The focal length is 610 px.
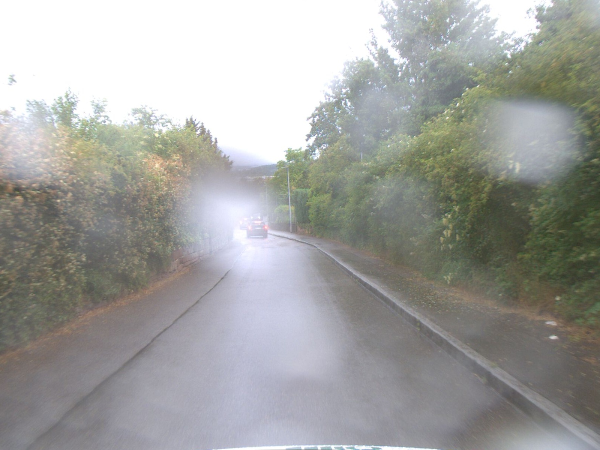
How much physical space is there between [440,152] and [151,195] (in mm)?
5572

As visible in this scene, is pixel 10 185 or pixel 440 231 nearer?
pixel 10 185

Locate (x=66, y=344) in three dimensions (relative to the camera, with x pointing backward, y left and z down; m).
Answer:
(-8.42, 3.24, 1.57)

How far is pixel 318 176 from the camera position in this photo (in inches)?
1415

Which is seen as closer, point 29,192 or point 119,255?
point 29,192

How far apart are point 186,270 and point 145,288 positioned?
5.60m

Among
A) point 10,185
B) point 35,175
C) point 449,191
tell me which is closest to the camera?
point 10,185

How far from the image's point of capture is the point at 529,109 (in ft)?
24.8

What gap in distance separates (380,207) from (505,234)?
8.86 metres

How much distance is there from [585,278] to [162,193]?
8.70 meters

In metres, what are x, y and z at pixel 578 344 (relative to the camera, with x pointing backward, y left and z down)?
(-6.76, -3.11, 1.26)

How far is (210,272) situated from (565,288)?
13387 millimetres

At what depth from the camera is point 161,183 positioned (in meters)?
12.2

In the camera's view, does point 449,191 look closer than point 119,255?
Yes

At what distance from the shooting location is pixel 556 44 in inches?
223

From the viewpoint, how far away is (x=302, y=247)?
127 ft

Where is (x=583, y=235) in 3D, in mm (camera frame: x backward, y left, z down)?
(-7122, -3338, 120)

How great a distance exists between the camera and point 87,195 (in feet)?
28.7

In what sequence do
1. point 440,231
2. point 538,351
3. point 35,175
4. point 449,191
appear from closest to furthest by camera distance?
1. point 538,351
2. point 35,175
3. point 449,191
4. point 440,231

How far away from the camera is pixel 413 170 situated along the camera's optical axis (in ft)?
35.0

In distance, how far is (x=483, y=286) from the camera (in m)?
10.7

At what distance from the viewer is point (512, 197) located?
9.61 m

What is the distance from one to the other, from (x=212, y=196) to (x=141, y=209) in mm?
14912
